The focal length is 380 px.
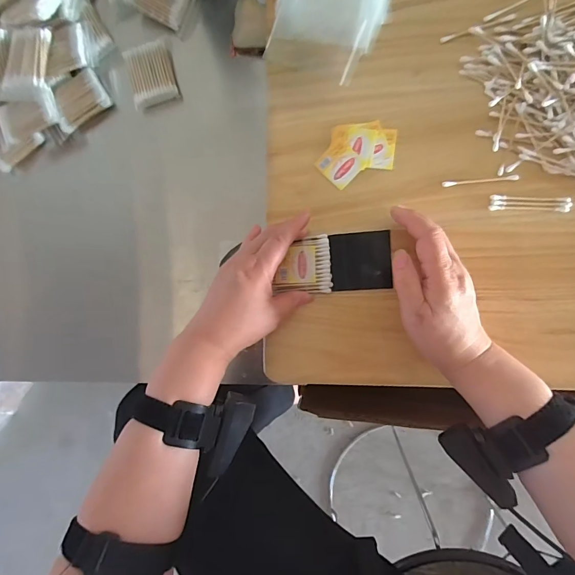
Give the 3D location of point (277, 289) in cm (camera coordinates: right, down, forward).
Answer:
(-1.1, 0.2, 40.0)

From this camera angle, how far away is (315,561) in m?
0.519

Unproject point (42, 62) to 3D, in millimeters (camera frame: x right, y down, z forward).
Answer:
(-305, -280, 468)

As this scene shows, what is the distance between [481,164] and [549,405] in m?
0.236

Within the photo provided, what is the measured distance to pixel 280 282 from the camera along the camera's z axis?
39.9 cm

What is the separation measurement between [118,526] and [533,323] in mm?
396

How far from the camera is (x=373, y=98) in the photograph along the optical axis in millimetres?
404

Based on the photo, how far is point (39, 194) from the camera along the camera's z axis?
1.838 ft

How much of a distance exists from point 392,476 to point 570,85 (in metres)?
0.791

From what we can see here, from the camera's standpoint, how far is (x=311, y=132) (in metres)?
0.410

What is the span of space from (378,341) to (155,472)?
9.12 inches

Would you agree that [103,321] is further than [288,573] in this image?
Yes

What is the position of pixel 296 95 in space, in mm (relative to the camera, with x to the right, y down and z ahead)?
(10, -211, 413)

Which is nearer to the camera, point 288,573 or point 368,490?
point 288,573

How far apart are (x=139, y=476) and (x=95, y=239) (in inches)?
17.95

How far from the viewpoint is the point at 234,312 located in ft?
1.095

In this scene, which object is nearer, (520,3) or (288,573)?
(520,3)

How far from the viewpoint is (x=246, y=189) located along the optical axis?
0.602 metres

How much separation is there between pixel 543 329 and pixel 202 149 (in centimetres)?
48.2

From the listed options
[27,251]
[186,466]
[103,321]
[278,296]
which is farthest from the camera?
[103,321]

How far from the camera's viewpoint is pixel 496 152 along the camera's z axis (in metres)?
0.379

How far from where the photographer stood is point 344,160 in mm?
405

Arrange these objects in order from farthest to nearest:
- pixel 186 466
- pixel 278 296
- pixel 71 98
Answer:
pixel 71 98 → pixel 278 296 → pixel 186 466
